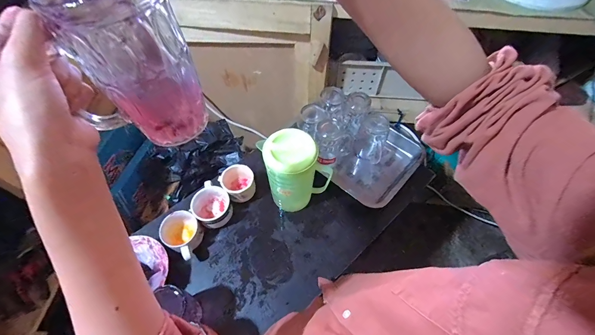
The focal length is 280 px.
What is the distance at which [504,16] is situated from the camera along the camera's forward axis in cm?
68.0

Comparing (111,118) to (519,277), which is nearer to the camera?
(519,277)

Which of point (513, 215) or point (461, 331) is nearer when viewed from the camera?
point (461, 331)

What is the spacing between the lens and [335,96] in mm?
750

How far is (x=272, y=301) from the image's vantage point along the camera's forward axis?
0.589 meters

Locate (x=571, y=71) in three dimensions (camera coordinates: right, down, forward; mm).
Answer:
(871, -305, 892)

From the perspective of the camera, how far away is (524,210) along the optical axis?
245 mm

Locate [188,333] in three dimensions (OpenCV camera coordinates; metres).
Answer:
(-0.105, 0.160, 0.270)

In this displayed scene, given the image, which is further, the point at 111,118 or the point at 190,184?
the point at 190,184

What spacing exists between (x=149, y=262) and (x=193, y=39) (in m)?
0.597

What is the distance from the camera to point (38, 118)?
0.168 meters

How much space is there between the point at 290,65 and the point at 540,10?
0.621 metres

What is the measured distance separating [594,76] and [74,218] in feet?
4.590

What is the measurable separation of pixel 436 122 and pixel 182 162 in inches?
26.76

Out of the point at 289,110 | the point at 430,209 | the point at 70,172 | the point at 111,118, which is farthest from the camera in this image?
the point at 289,110

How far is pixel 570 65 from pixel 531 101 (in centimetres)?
95.5

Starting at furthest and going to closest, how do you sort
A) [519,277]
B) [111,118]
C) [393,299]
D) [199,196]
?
[199,196] > [393,299] > [111,118] > [519,277]

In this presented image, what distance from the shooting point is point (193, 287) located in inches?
23.31

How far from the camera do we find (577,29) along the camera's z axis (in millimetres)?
683

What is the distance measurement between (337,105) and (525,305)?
0.619 metres

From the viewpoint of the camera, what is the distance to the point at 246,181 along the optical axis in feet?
2.350

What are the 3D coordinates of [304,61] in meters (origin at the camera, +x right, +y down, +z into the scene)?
(0.021, -0.313, 0.831)

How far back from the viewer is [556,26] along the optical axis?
67.8 centimetres
